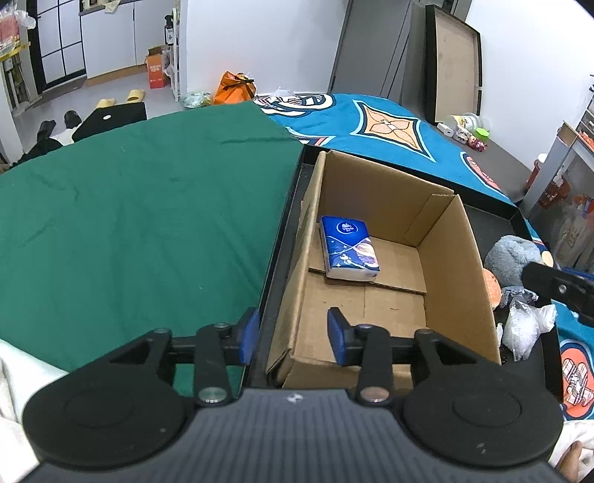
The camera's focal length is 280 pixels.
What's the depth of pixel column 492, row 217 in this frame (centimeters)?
39.8 cm

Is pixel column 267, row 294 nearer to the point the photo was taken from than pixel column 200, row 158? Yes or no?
yes

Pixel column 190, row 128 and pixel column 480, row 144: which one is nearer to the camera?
pixel column 190, row 128

